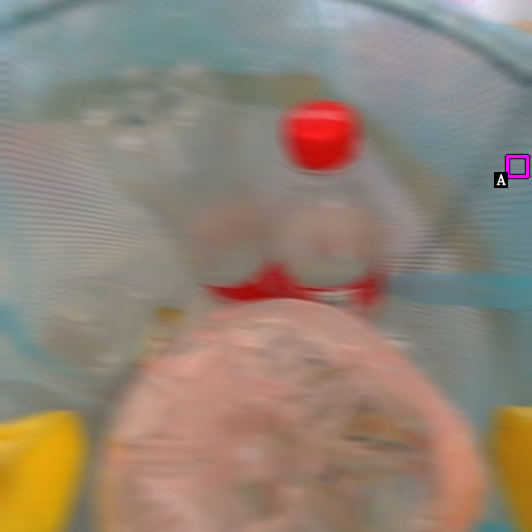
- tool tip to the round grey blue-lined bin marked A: 4.8 inches
